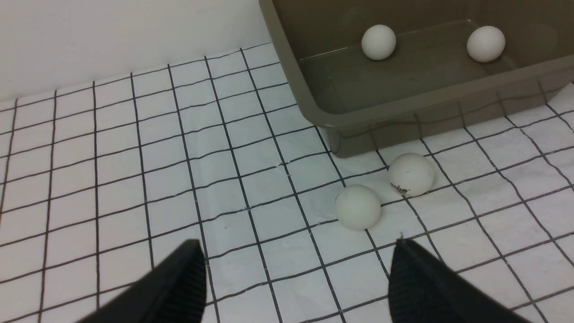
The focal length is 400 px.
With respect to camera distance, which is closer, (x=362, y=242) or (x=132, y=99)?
(x=362, y=242)

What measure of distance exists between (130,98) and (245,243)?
0.849 ft

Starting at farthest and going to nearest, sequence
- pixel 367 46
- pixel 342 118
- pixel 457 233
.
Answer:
pixel 367 46
pixel 457 233
pixel 342 118

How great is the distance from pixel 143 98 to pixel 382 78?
29.2cm

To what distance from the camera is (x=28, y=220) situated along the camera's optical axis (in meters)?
0.405

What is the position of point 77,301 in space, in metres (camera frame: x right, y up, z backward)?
(-0.182, -0.116, -0.350)

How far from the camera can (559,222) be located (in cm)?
35.6

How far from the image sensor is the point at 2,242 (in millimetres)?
392

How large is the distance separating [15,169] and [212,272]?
0.268m

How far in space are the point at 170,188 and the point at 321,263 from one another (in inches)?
6.84

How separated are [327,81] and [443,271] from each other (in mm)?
411

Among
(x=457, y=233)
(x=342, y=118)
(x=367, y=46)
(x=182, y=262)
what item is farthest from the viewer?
(x=367, y=46)

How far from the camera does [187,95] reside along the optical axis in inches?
19.65

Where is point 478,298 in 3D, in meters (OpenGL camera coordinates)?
(0.039, -0.027, -0.083)

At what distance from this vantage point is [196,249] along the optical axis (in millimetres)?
109

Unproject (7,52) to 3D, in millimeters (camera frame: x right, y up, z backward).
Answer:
(-327, 133, -471)

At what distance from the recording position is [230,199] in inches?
15.78

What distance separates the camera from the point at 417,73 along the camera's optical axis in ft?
1.580

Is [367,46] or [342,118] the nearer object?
[342,118]

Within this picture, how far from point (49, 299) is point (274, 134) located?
262 millimetres

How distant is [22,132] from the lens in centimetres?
48.3

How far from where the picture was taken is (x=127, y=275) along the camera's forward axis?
361 millimetres

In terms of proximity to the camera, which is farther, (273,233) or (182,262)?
(273,233)
